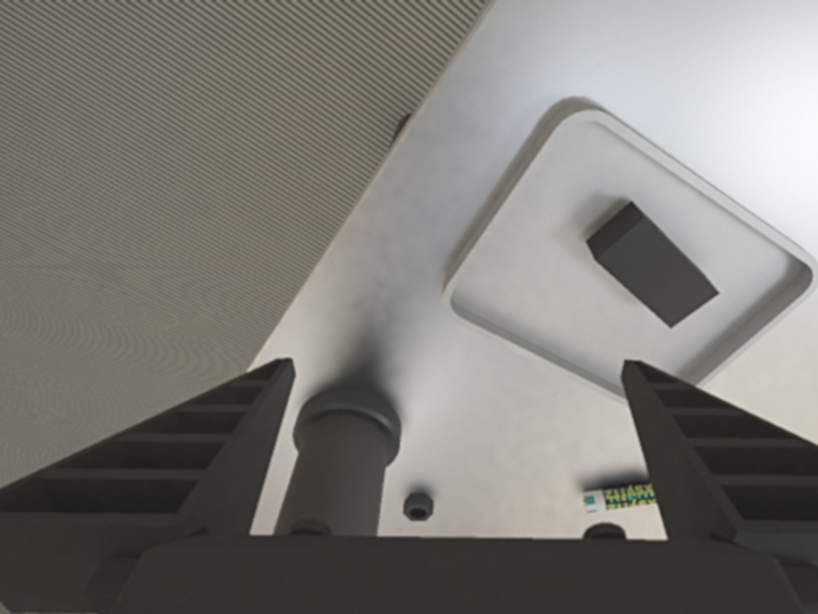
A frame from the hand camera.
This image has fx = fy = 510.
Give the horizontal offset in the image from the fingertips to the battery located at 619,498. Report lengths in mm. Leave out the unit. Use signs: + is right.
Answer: +152
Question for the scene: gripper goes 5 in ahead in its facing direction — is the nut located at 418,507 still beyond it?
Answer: yes
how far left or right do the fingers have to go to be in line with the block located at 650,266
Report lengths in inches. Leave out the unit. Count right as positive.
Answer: +4.7
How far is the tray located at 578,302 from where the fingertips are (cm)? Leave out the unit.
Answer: 26.7
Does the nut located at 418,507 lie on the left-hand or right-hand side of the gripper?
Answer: left
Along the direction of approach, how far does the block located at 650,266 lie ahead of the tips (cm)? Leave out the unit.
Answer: 19.5
